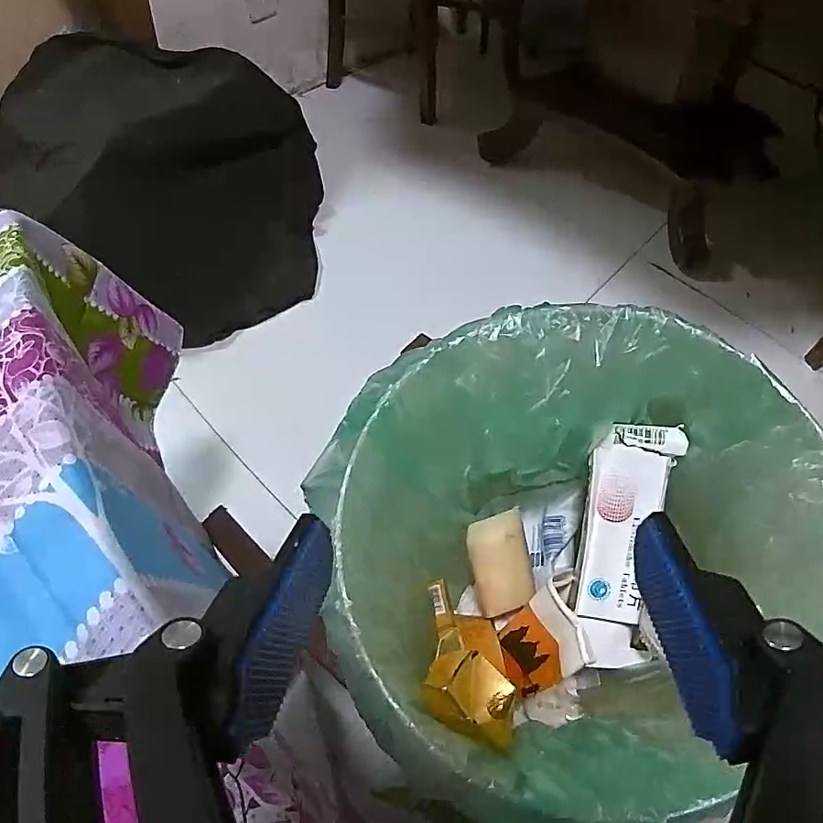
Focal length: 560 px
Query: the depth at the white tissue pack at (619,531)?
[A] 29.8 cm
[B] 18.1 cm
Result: [A] 29.8 cm
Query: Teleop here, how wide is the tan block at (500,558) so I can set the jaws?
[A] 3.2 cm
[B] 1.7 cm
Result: [A] 3.2 cm
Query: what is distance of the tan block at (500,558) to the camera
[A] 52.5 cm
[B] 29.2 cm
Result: [B] 29.2 cm
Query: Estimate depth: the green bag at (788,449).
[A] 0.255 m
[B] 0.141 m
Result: [A] 0.255 m
